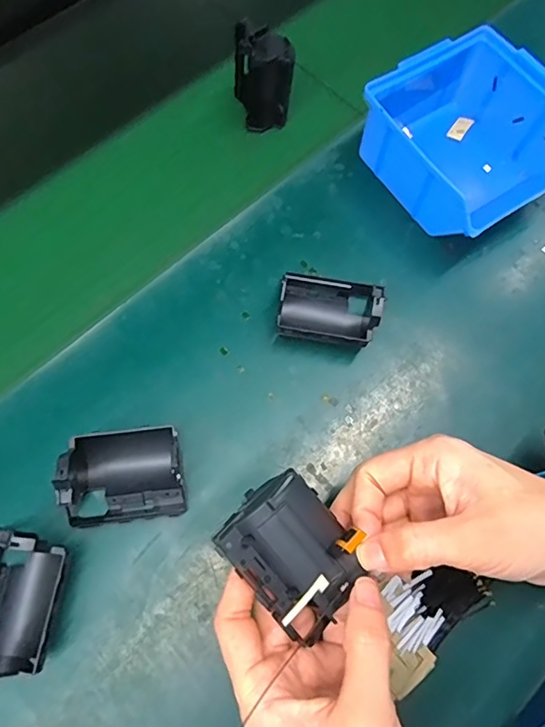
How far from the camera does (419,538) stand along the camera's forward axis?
0.23 m

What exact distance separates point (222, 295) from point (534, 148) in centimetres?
27.5

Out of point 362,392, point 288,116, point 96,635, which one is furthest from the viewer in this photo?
point 288,116

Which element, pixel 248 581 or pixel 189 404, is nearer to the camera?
pixel 248 581

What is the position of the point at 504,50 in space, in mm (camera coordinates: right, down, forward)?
(176, -237, 385)

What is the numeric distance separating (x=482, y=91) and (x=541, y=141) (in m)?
0.07

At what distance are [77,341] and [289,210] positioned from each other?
18.9 cm

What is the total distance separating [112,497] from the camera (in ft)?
1.05

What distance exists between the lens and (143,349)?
1.173ft

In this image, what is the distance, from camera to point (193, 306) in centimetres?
36.8

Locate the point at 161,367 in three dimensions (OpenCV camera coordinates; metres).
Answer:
(-0.078, 0.003, 0.354)

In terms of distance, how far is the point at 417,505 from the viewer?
0.28 m

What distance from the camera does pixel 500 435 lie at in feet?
1.16

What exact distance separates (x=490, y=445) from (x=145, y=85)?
1.04m

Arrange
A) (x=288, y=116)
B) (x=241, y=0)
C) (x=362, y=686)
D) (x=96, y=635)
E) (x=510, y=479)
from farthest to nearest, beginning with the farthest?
1. (x=241, y=0)
2. (x=288, y=116)
3. (x=96, y=635)
4. (x=510, y=479)
5. (x=362, y=686)

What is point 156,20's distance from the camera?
3.388 feet

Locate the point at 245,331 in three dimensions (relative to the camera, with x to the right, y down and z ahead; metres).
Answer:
(-0.020, -0.023, 0.365)

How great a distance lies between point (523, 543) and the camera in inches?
8.84

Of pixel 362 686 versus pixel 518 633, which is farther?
pixel 518 633

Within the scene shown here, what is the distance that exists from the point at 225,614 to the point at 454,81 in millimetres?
435

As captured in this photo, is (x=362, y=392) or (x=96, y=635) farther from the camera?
(x=362, y=392)

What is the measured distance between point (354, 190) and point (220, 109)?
0.482 feet

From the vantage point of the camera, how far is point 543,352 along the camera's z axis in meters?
0.37
